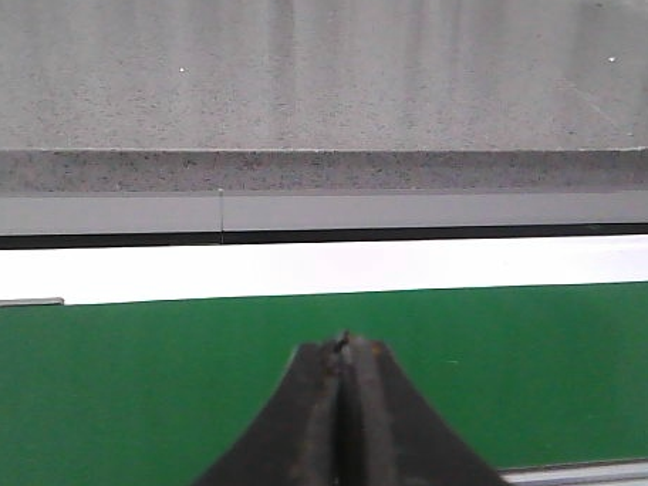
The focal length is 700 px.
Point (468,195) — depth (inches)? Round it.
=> 25
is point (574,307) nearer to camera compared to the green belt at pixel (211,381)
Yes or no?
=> no
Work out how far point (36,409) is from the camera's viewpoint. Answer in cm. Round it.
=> 37
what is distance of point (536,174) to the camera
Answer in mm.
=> 622
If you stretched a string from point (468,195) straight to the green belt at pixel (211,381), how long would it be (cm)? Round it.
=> 34
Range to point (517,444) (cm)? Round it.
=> 36
